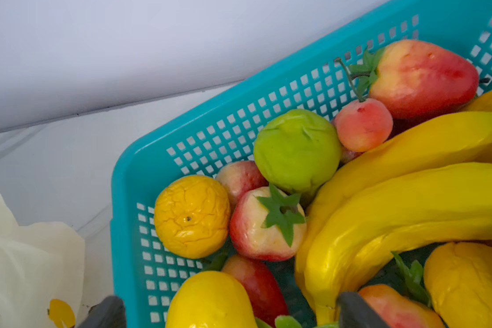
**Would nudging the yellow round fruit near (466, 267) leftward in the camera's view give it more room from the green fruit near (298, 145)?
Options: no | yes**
no

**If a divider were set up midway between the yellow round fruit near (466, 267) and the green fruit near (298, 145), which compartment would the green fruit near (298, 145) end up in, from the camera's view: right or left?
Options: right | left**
left

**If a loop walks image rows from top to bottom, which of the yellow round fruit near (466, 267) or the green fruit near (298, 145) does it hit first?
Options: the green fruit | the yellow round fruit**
the green fruit

